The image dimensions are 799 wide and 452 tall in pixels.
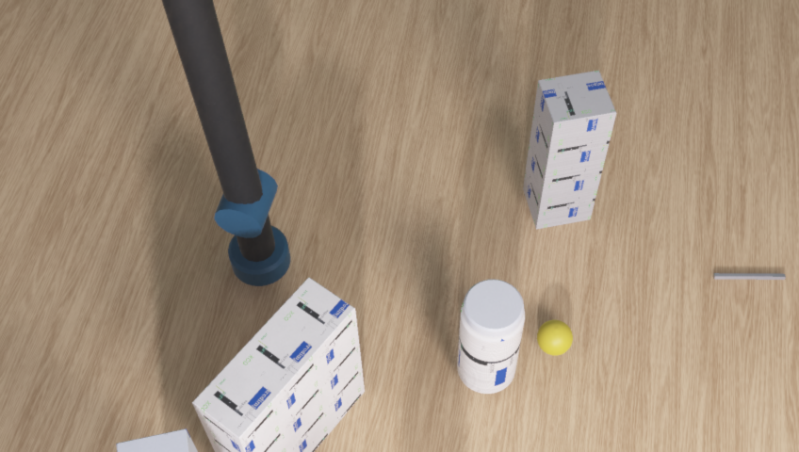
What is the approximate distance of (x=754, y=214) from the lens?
1261 mm

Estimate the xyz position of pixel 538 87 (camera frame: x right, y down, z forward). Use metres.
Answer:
(0.151, -0.151, 1.120)

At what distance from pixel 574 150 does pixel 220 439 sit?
48.5 centimetres

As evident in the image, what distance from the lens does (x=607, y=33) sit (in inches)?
56.24

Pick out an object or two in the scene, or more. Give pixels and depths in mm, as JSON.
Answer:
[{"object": "ball", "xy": [554, 337], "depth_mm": 1132}]

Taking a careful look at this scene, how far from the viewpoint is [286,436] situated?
3.310ft

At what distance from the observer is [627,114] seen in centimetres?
134.9

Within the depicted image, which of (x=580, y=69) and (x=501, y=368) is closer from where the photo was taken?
(x=501, y=368)

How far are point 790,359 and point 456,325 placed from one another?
374 mm

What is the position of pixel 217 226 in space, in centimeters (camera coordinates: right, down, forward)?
(-22.3, 0.1, 126.5)

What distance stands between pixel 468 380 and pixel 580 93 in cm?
33.2

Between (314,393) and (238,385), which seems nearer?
(238,385)

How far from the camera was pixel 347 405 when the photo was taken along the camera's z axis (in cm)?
111.5

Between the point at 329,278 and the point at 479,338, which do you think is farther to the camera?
the point at 329,278

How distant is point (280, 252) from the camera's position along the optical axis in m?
1.20

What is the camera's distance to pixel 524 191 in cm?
128.1

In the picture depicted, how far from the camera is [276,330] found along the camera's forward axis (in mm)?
968

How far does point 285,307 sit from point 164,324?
26.9 centimetres
